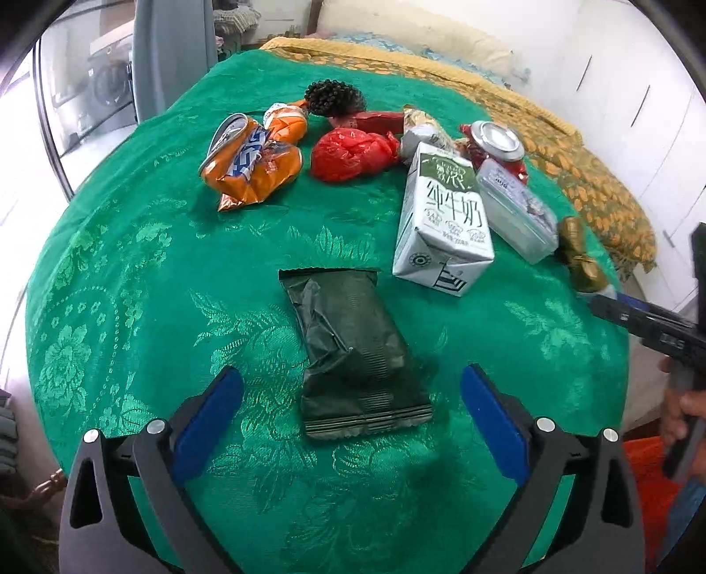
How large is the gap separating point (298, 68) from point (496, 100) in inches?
34.05

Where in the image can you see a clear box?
[516, 212]

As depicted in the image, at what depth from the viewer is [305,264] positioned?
0.509 ft

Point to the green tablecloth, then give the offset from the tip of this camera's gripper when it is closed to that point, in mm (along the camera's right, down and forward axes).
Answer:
(133, 274), offset (-139, -48, -1)

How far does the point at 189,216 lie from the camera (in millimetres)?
163

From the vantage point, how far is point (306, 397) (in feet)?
0.340

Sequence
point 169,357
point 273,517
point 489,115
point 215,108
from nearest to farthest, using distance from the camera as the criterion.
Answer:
point 273,517
point 169,357
point 215,108
point 489,115

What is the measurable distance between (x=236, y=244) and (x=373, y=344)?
4.15 inches

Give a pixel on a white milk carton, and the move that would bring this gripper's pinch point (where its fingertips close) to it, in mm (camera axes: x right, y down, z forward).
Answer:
(444, 221), offset (50, -75, 6)

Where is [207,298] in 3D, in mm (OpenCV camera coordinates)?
(-78, 2, 131)

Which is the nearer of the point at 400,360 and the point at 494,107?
the point at 400,360

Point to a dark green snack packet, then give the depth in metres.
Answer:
(349, 349), 0.107 metres

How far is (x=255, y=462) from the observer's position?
0.092 metres

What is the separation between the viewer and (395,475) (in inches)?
3.83

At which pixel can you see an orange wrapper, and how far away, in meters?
(252, 164), 0.159 meters

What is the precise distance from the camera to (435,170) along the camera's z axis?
0.166 m

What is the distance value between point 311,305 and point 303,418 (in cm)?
5.0

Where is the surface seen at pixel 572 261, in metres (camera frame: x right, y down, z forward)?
(0.194, -0.030, 0.180)

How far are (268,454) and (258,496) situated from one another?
2.0 centimetres

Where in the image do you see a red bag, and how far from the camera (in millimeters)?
(349, 152), 190 millimeters

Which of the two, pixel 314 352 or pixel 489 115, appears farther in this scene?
pixel 489 115

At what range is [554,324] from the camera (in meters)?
0.161

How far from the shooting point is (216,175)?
5.55 inches
